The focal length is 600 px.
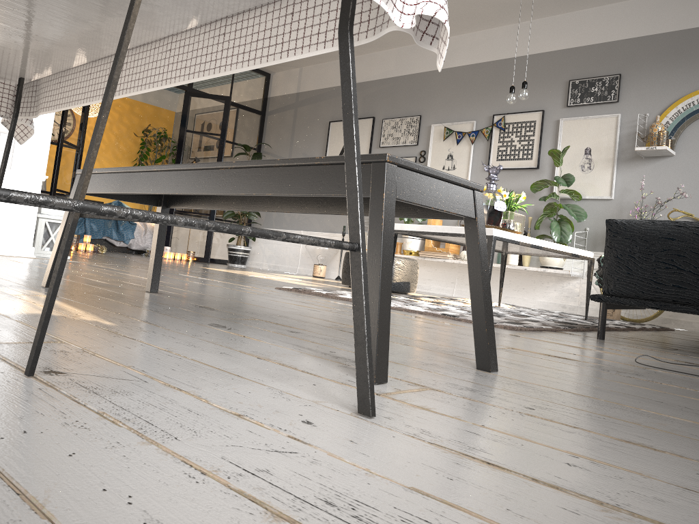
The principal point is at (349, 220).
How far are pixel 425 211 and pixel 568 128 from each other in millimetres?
4813

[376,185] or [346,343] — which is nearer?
[376,185]

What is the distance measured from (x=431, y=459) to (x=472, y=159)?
20.2 ft

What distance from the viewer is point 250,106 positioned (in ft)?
29.9

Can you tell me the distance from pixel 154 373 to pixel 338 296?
266cm

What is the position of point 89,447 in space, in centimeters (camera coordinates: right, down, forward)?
(-27, 24, 63)

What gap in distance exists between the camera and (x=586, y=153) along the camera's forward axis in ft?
19.0

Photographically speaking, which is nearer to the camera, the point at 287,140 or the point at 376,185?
the point at 376,185

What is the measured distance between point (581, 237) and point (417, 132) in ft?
7.78

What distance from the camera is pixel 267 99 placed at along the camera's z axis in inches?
367

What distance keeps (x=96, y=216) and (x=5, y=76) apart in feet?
5.50

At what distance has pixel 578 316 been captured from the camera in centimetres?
471

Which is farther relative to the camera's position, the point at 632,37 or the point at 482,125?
the point at 482,125

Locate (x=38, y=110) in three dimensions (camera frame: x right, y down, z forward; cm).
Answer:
(-110, -39, 214)

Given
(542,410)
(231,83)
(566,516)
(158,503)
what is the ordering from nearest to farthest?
(158,503) → (566,516) → (542,410) → (231,83)

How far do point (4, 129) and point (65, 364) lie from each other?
3.76 metres

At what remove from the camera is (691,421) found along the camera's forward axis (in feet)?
3.75

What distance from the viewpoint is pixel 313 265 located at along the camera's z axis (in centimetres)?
815

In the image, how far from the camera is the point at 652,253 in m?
2.71

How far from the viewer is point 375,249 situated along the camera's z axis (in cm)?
121

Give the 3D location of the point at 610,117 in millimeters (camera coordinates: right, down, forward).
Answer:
(2450, -968, 5668)

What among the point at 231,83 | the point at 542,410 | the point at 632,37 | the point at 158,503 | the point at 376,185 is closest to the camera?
the point at 158,503

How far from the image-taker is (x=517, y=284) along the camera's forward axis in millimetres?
6102
